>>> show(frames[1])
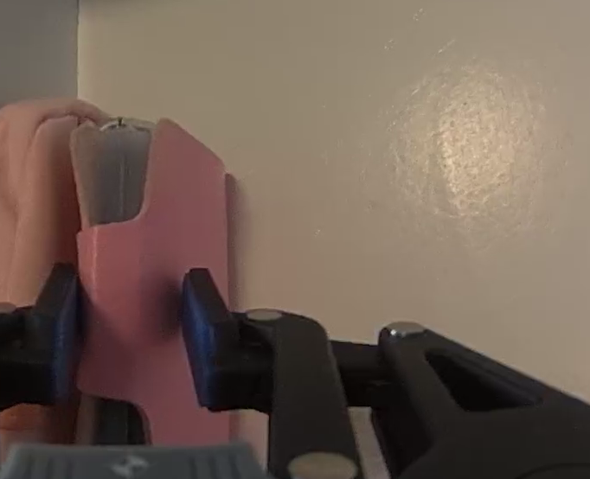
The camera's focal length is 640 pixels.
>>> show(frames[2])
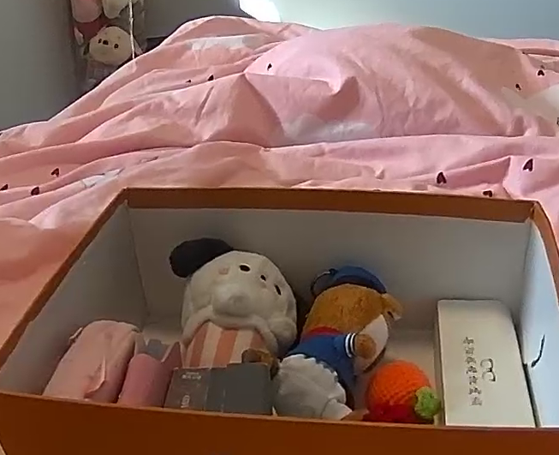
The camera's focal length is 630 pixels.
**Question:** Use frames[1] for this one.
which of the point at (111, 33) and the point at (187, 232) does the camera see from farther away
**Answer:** point at (111, 33)

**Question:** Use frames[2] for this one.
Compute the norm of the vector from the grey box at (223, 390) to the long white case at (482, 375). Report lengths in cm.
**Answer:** 16.7

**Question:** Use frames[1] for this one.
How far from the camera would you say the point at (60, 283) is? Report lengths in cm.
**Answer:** 11.7

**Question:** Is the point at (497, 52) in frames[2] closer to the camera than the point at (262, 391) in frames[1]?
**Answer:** Nope.

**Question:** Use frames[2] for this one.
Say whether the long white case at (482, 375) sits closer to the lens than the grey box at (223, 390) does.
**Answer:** Nope.

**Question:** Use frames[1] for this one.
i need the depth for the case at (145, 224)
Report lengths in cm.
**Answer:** 12.9

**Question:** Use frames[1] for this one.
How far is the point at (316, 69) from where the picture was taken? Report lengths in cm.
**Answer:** 19.6

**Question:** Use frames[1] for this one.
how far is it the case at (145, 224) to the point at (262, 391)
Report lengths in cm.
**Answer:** 4.9

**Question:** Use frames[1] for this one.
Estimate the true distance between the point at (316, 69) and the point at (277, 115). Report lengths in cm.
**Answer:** 1.9

